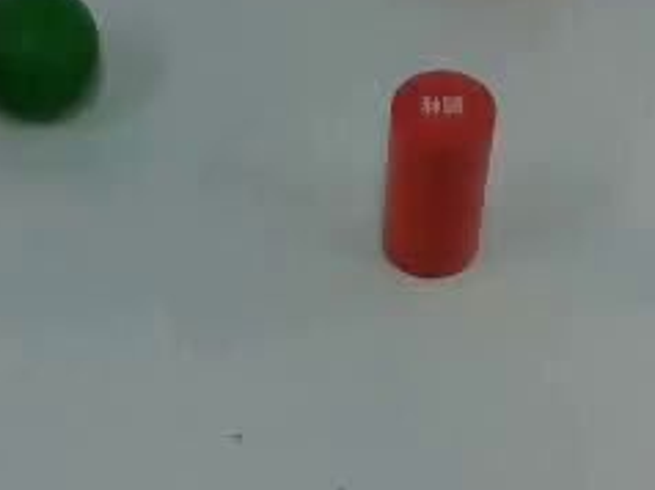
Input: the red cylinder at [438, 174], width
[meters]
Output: roughly 0.030 meters
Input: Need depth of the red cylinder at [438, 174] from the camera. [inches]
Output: roughly 17.8 inches
